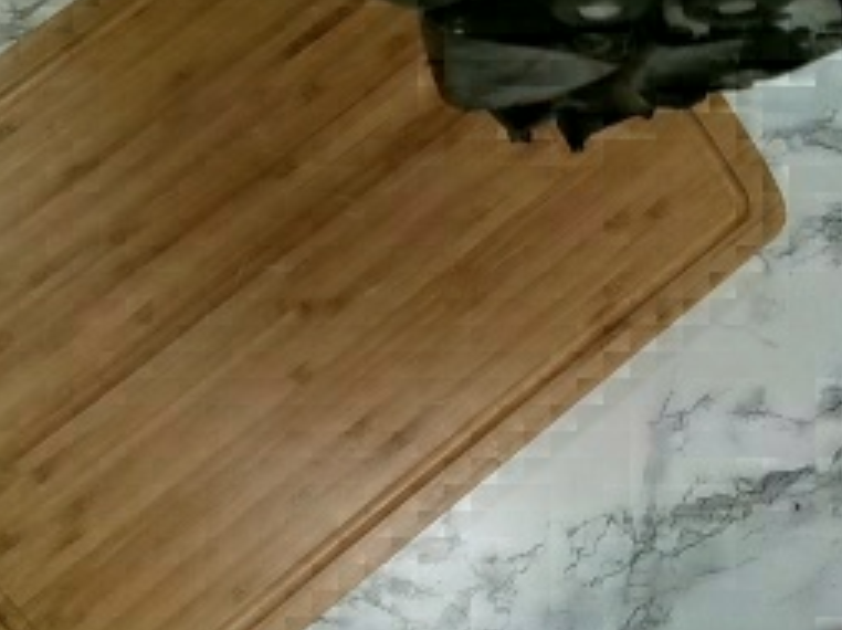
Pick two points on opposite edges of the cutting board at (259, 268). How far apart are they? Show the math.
Real size ≈ 29.2 cm
Opposite edges: (54, 20), (453, 503)
Apparent size = sqrt((453 - 54)^2 + (503 - 20)^2) = 626 px
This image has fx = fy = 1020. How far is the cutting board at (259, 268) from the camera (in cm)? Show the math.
Depth = focal length * real size / apparent size = 1020 * 29.2 / 626 = 47.6 cm
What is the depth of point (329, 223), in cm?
47.0
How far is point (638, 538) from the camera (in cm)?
46.2
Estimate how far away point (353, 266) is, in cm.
46.6
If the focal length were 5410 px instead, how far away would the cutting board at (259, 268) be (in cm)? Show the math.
Depth = focal length * real size / apparent size = 5410 * 29.2 / 626 = 252.4 cm
